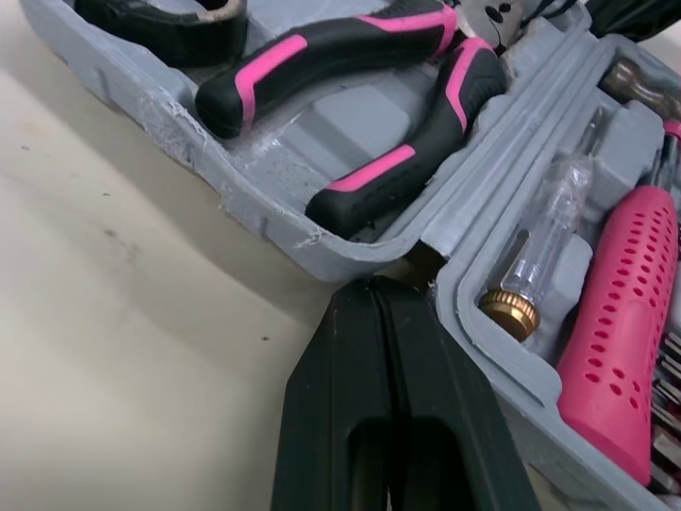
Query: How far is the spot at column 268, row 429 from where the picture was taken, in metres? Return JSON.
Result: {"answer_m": 0.083}
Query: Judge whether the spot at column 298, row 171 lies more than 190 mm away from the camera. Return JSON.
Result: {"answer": false}
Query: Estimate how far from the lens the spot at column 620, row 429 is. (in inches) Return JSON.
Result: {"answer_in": 3.3}
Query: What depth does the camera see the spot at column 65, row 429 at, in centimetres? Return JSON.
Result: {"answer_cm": 7.2}
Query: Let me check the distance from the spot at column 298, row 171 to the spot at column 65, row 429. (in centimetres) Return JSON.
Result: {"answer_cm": 7.3}
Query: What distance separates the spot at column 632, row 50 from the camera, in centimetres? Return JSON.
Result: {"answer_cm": 18.7}
